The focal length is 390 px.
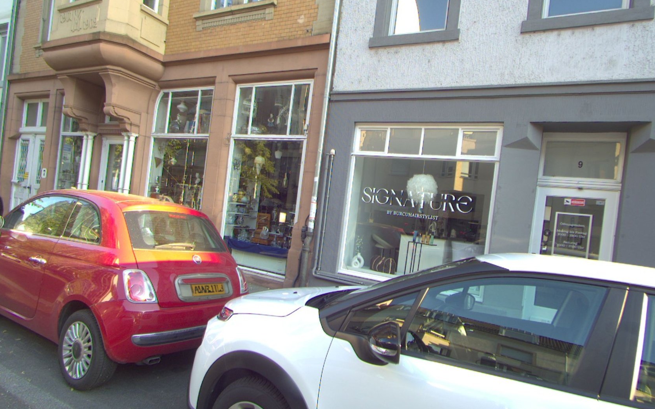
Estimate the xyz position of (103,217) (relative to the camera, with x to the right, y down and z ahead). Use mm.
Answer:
(-1873, 107, 3254)

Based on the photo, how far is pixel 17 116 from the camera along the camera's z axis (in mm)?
12590

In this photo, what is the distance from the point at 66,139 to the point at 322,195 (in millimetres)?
9024

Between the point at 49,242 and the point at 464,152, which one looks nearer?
the point at 49,242

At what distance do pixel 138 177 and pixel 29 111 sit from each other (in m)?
6.67

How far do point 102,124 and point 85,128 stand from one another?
392 millimetres

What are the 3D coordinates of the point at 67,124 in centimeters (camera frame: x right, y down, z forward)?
(-761, -225, 1152)

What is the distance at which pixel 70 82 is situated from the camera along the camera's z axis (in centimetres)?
934

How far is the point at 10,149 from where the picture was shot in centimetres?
1259

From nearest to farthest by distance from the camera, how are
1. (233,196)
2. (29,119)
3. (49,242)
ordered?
(49,242), (233,196), (29,119)

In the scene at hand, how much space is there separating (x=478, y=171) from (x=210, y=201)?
20.4 ft

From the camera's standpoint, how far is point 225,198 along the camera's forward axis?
322 inches

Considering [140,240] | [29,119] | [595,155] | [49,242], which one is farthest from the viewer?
[29,119]

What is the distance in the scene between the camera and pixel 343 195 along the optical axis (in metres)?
6.69

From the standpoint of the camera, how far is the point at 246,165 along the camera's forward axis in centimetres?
908

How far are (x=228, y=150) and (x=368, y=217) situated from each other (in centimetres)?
320

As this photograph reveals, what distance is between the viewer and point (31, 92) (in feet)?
39.8

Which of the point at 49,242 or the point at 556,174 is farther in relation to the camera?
the point at 556,174

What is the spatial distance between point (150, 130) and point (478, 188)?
860 cm

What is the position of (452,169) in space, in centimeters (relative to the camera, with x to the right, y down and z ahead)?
(304, -81, 943)

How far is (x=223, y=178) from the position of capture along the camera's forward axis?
320 inches

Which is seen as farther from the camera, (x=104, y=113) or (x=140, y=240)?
(x=104, y=113)

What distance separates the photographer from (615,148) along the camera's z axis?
17.6 feet
